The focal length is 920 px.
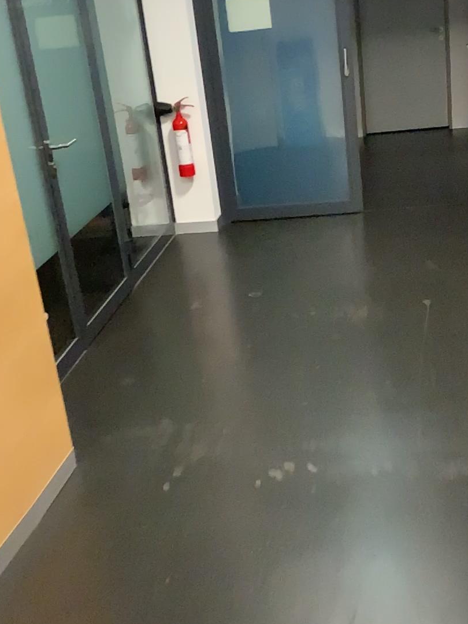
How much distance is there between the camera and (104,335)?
477cm

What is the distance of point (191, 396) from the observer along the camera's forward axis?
395 centimetres

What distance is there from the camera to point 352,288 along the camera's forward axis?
496 cm

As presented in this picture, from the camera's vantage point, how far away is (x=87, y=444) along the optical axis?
3.66 metres

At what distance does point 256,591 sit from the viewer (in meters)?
2.56

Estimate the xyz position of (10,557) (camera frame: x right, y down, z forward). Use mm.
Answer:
(-682, 748, 2859)

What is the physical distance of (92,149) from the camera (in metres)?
4.95

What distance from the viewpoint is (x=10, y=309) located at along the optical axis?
9.79 feet

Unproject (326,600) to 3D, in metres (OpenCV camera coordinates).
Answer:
(0.25, 0.78, 2.48)

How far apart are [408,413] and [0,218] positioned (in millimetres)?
1663

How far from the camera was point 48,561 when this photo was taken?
9.35ft

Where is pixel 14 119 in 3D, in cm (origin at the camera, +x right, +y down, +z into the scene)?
(-95, -84, 408)

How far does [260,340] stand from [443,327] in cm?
87

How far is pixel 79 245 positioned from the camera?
15.4 ft
